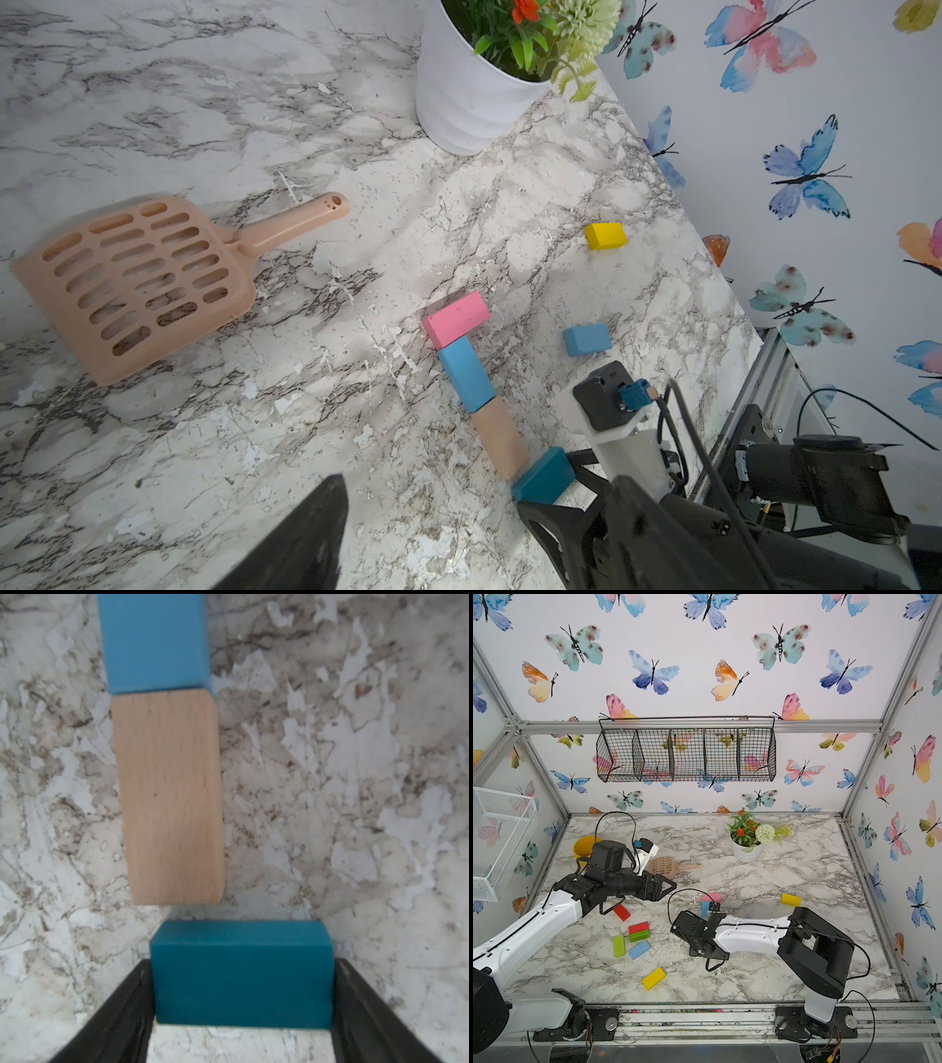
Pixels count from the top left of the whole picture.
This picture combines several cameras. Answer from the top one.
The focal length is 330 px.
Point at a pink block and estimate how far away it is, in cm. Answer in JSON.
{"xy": [454, 316], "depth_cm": 30.2}
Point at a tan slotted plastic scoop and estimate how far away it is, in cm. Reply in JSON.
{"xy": [137, 286], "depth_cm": 19.9}
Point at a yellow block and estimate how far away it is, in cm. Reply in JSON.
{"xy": [605, 235], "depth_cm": 44.2}
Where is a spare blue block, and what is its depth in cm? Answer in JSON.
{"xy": [588, 339], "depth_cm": 37.1}
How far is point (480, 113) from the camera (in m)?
0.31
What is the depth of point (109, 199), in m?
0.22
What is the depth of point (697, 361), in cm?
48.0
